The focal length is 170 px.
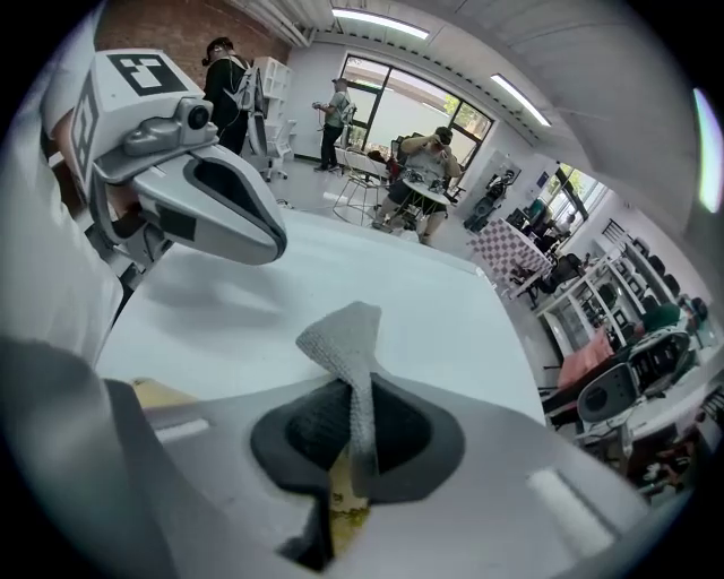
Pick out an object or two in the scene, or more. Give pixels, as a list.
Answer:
- cloth (346,334)
- book (148,394)

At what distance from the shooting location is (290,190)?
2.239m

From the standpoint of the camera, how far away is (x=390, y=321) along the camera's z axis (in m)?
0.210

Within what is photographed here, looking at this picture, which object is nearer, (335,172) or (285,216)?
(285,216)

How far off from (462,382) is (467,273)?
0.252 metres

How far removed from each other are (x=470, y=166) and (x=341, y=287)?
5.094m

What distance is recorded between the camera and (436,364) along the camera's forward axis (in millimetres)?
189

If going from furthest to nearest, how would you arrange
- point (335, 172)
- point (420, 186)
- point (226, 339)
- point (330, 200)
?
point (335, 172) → point (330, 200) → point (420, 186) → point (226, 339)

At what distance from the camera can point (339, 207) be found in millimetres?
2232

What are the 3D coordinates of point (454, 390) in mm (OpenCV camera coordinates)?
(109, 122, 172)

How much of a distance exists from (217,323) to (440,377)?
0.832 ft

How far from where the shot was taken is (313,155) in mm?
3337

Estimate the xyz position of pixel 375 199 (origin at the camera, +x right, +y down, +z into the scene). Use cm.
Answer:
(19.8, -148.4, 264.4)

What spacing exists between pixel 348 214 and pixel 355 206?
27.1cm

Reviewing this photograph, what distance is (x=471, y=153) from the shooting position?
10.196ft

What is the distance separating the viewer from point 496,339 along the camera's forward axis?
0.805ft

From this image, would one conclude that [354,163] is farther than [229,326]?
Yes

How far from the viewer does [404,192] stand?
1.694 metres
